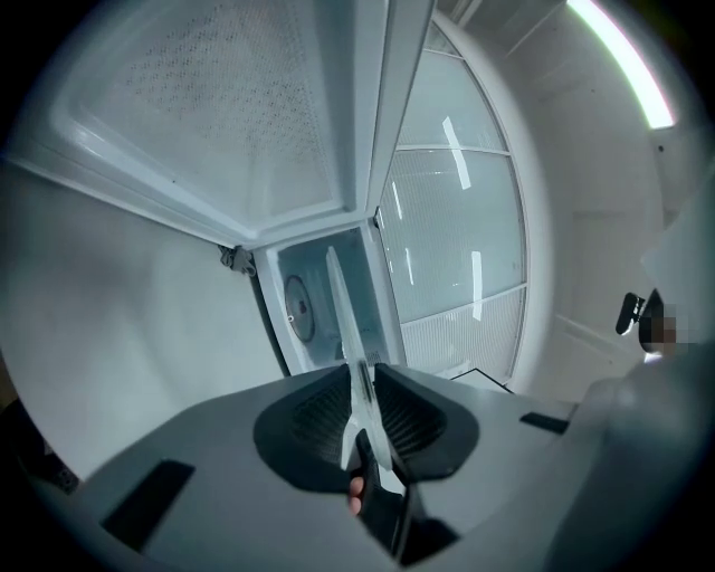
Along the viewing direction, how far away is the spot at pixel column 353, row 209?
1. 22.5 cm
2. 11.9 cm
1.

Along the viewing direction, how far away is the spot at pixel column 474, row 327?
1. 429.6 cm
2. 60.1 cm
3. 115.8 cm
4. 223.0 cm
3.

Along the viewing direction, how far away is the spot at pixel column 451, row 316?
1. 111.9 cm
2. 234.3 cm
1.

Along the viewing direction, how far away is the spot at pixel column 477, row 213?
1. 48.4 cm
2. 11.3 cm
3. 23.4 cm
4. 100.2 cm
4.

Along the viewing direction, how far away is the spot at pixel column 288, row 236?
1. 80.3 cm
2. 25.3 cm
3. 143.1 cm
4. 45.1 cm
2.

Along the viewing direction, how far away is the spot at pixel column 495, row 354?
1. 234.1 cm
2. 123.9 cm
2.

